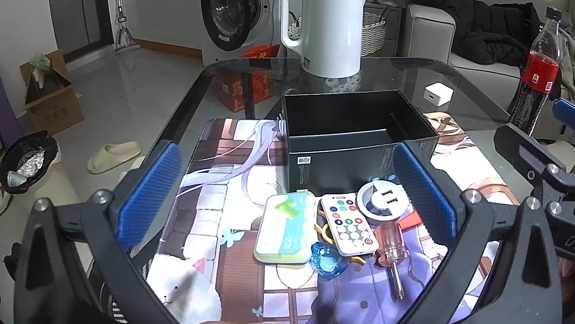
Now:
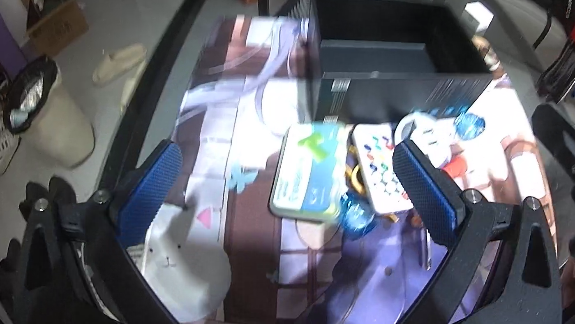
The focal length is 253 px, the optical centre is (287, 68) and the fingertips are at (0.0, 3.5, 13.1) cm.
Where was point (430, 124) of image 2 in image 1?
[388, 187]
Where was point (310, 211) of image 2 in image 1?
[286, 254]
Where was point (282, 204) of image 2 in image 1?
[262, 251]
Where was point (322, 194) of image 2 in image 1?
[295, 241]
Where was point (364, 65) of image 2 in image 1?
[328, 146]
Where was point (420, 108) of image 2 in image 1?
[378, 176]
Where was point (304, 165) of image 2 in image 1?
[280, 222]
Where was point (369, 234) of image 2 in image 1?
[341, 275]
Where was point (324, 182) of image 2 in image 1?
[296, 232]
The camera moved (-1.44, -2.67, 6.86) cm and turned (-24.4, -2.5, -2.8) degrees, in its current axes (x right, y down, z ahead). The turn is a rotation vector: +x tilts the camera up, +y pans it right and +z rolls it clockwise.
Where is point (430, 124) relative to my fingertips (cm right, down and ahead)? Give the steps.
Same point in image 1: (388, 187)
Lens distortion: too large to triangulate
Depth ≈ 21.1 cm
Right of the camera ≈ 13.7 cm
Down from the camera ≈ 5.4 cm
From the fingertips = (right, down, depth) - fingertips = (13.7, 5.4, 21.1) - (0.0, 3.5, 13.1) = (13.7, 1.9, 8.0) cm
Would closing now pinch that exact spot? no
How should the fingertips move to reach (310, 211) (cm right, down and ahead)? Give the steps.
Same point in image 1: (286, 254)
Lens distortion: too large to triangulate
Depth ≈ 15.8 cm
Right of the camera ≈ 1.6 cm
Down from the camera ≈ 10.1 cm
From the fingertips = (right, down, depth) - fingertips = (1.6, 10.1, 15.8) - (0.0, 3.5, 13.1) = (1.6, 6.6, 2.7) cm
Would closing now pinch that exact spot? no
